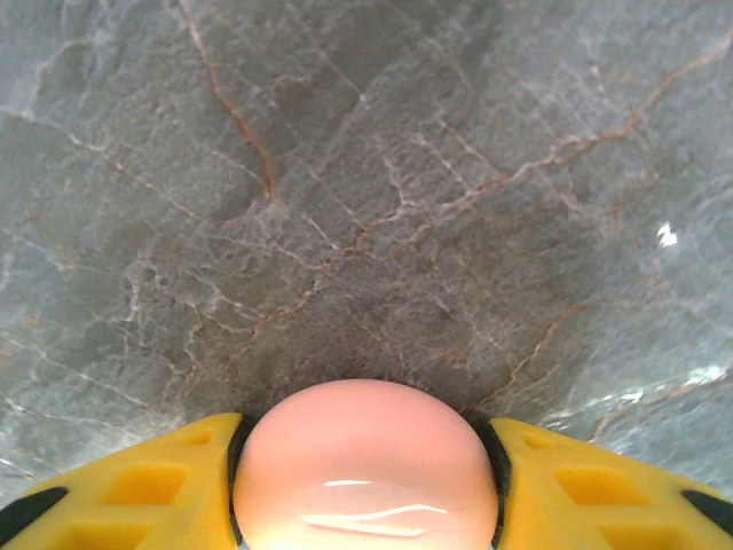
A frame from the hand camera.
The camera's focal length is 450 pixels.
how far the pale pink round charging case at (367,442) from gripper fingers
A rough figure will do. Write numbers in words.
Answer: Two centimetres
